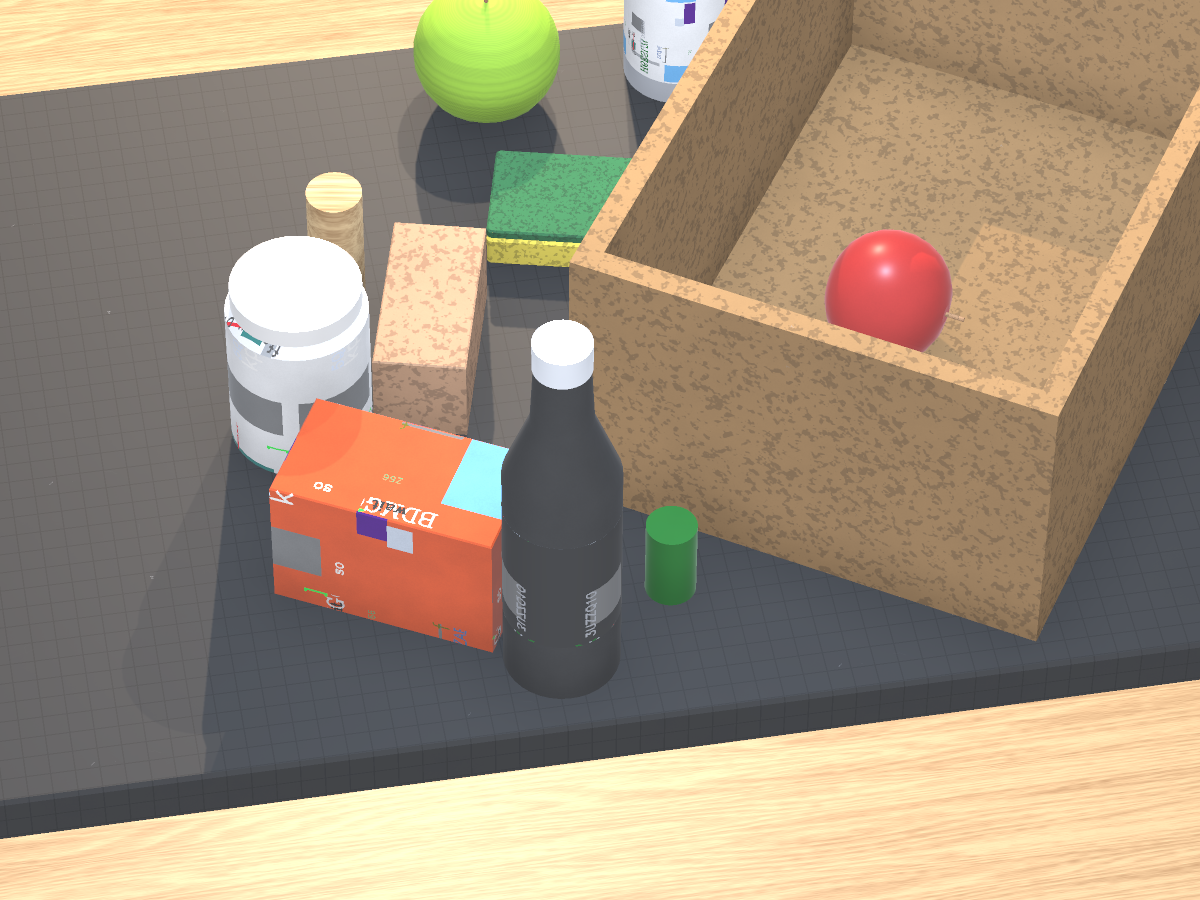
**Quick check: how far is the cylinder located at [671, 555] from the spot at [365, 17] (feet)? A rough figure will do. Digits only.**
5

**Give the depth of the spot at [154, 207] relative to the camera. In feet, please. A rough figure will do. Digits only.**
10

**What depth would a depth sensor at the camera report for the box located at [391, 524] (feet)? A rough figure will do. Digits only.**
9

